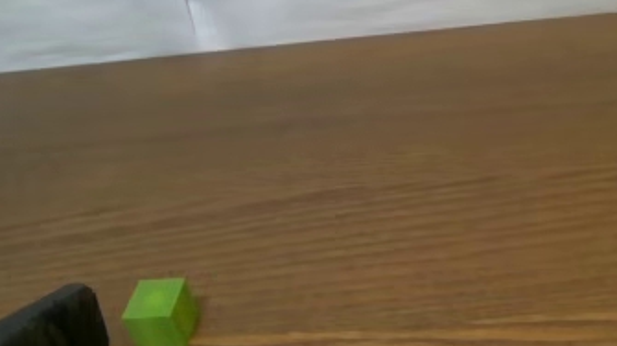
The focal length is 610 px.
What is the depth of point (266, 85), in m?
0.57
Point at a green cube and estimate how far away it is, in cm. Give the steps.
Location: (159, 317)
Endpoints: (122, 314), (197, 314)
Apparent size = 197 - 122 = 75 px
Real size ≈ 3.8 cm
Distance = focal length * real size / apparent size = 610 * 3.8 / 75 = 30.9 cm
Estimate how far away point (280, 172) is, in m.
0.45
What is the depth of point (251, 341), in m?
0.32
